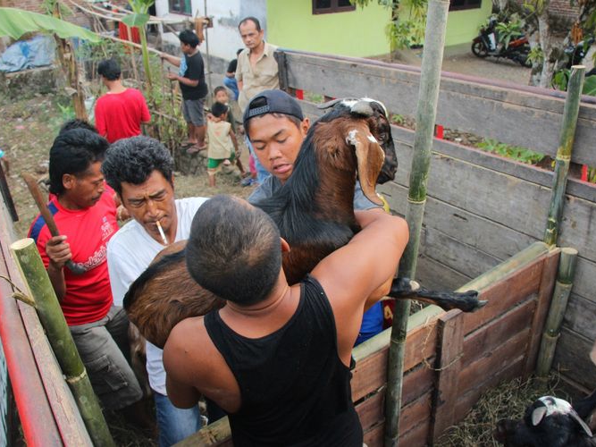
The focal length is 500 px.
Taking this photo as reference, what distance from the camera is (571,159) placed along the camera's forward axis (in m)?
3.06

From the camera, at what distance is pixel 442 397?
9.68 feet

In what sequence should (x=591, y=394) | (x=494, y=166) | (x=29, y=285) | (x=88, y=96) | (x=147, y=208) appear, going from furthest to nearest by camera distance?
(x=88, y=96) → (x=494, y=166) → (x=591, y=394) → (x=147, y=208) → (x=29, y=285)

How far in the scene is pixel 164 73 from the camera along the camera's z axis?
10031 mm

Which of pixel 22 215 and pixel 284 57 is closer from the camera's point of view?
pixel 284 57

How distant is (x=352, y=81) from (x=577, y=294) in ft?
7.99

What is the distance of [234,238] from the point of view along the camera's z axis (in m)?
1.21

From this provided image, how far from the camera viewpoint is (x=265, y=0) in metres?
10.7

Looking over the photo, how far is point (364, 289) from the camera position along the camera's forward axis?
1.46 m

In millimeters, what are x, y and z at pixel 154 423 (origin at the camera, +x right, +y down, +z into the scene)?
(-967, 1343, 3353)

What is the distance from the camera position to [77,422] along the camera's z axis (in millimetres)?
1260

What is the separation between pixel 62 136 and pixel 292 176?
1641mm

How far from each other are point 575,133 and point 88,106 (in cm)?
921

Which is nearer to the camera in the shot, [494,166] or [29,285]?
[29,285]

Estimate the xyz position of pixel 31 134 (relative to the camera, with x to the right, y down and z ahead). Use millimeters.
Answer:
(-5513, -1840, 10257)

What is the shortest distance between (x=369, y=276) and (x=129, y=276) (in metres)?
1.27

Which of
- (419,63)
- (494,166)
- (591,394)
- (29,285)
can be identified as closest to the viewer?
(29,285)

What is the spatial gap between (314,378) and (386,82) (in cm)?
320

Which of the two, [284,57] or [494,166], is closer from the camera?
[494,166]

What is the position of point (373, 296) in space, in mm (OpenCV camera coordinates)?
(249, 242, 1680)

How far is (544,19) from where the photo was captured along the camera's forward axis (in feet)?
19.1

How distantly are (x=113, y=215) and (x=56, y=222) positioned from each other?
39 cm

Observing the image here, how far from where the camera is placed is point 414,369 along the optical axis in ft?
8.97
